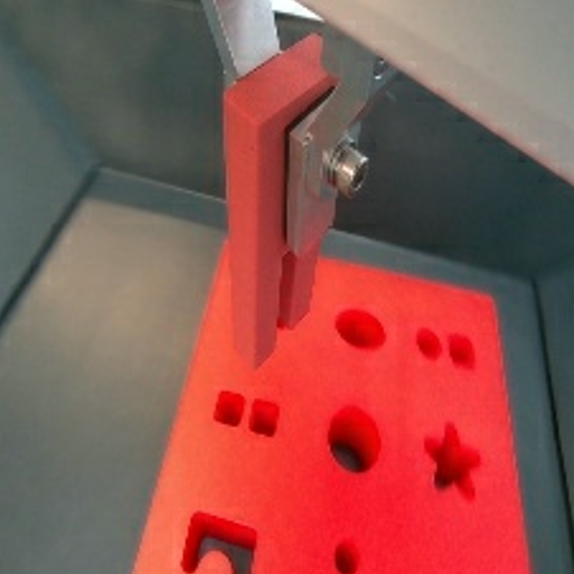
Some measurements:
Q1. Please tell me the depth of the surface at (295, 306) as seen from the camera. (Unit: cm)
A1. 18.5 cm

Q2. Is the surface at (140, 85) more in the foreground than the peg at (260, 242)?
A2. no

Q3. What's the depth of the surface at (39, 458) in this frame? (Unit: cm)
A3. 29.9 cm

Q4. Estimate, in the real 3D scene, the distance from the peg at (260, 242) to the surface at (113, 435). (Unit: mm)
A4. 241 mm

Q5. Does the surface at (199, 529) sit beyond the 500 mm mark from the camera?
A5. no

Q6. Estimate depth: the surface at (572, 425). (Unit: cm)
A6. 32.8 cm

